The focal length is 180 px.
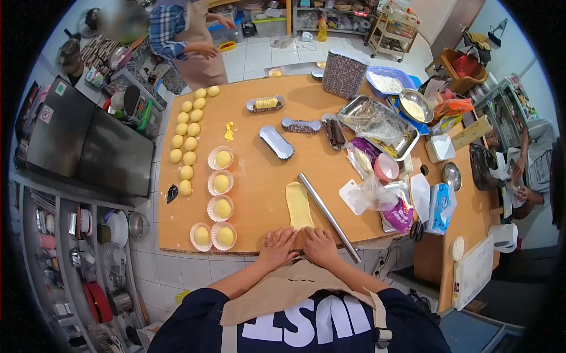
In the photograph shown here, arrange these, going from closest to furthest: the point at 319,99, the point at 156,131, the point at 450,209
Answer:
the point at 450,209 < the point at 319,99 < the point at 156,131

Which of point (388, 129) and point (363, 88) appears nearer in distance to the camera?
point (388, 129)

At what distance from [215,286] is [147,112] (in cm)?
173.2

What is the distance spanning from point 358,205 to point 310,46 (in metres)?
2.022

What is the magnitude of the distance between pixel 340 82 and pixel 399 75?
376 mm

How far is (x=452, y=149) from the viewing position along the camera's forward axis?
0.538 metres

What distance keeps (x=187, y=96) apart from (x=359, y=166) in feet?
2.608

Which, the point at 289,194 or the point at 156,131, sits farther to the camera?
the point at 156,131

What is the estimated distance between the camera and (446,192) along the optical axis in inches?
19.20

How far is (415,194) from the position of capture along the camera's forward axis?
0.571m

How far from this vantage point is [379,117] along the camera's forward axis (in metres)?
0.606

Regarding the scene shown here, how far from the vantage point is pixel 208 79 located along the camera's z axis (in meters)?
0.879

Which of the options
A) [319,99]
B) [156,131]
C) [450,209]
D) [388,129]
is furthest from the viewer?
[156,131]

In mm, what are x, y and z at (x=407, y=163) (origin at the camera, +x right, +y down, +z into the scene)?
(438, -71, 550)

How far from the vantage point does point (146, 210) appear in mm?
1275

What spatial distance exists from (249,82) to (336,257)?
0.761m

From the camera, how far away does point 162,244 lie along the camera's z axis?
1.843 feet

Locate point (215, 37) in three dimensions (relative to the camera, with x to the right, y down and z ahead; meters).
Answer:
(-0.899, -1.829, 1.592)

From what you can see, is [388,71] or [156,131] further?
[156,131]

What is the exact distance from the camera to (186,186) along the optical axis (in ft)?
1.972

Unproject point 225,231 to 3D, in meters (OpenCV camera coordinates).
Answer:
(-0.204, 0.161, 0.560)

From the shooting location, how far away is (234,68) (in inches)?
64.81

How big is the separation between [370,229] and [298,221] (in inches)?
9.73
